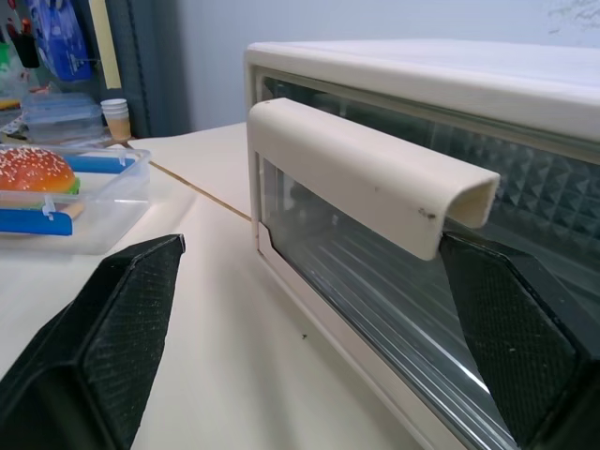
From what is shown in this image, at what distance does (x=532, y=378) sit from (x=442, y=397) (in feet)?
0.398

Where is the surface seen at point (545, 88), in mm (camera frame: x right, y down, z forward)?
(70, -38, 103)

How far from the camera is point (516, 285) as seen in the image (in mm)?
67

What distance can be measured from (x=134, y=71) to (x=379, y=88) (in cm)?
101.1

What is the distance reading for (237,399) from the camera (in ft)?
0.719

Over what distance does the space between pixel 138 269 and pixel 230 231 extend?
323mm

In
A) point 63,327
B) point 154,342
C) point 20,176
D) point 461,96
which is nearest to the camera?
point 63,327

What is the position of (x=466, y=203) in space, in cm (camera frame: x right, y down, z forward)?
(4.5, -0.5, 9.8)

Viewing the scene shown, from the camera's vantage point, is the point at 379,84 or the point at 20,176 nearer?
the point at 379,84

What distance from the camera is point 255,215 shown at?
0.943ft

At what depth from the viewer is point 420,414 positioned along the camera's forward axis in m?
0.168

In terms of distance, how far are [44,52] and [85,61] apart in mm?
128

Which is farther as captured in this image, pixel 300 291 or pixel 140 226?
pixel 140 226

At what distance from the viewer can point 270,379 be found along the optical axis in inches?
9.08

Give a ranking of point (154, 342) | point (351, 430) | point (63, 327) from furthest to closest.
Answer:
point (351, 430) > point (154, 342) > point (63, 327)

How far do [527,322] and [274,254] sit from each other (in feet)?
0.739

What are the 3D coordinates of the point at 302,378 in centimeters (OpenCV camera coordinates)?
(0.5, 9.6, 23.0)

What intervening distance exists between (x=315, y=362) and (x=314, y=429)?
4.5 centimetres

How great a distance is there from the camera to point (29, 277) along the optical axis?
324mm

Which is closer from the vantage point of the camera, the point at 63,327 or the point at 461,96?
the point at 63,327

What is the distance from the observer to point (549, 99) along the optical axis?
0.101 meters

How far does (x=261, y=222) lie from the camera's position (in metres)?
0.287

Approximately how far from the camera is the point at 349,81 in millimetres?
166
